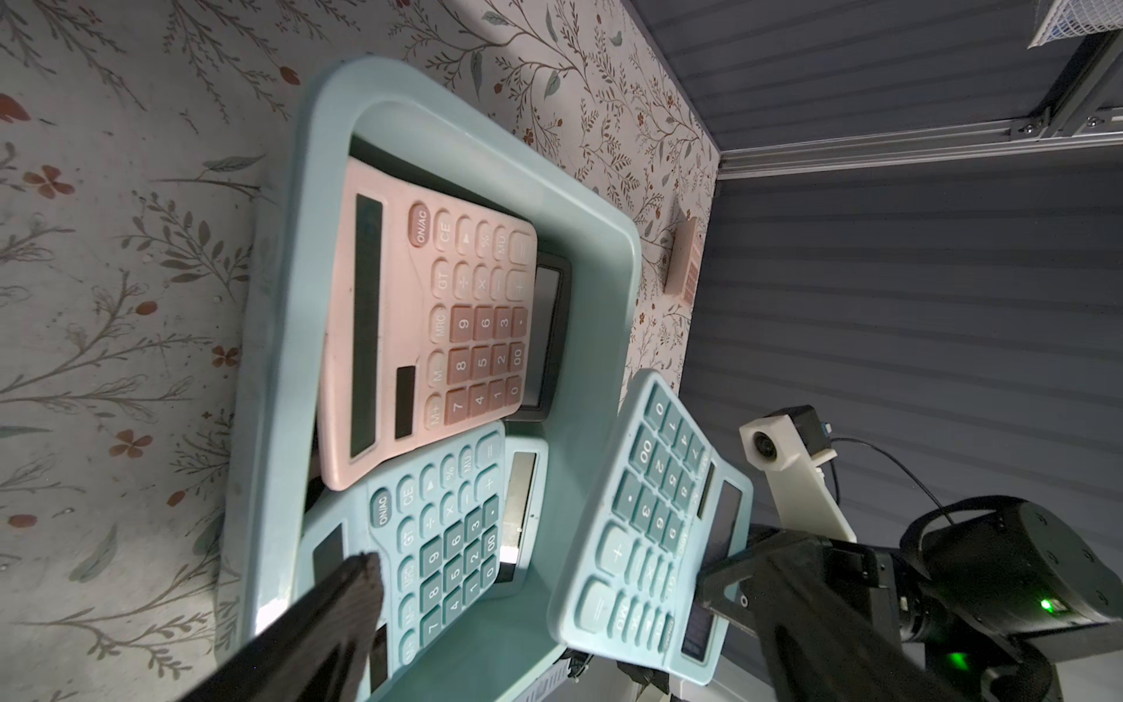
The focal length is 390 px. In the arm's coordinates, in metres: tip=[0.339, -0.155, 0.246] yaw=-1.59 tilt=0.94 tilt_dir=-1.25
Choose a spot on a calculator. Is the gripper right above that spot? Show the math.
Calculator: pixel (664, 518)
Going straight down, the gripper lands at: (356, 453)
Error right in the picture ≈ 0.103 m
Error up in the picture ≈ -0.045 m
Picture right, in the arm's axes = (cos(yaw), sin(yaw)) = (cos(-1.59), sin(-1.59)) = (-0.019, -1.000)
Picture up, in the arm's axes = (-sin(yaw), cos(yaw)) = (1.000, -0.019)
Move = error right × picture right + error up × picture up = 0.103 × (-0.019, -1.000) + (-0.045) × (1.000, -0.019) = (-0.047, -0.102) m
New position = tip + move = (0.339, -0.155) + (-0.047, -0.102) = (0.292, -0.257) m
Length of the move = √((-0.047)² + (-0.102)²) = 0.112 m
Lined up (within 0.02 m)? 0.112 ≥ 0.02, so no
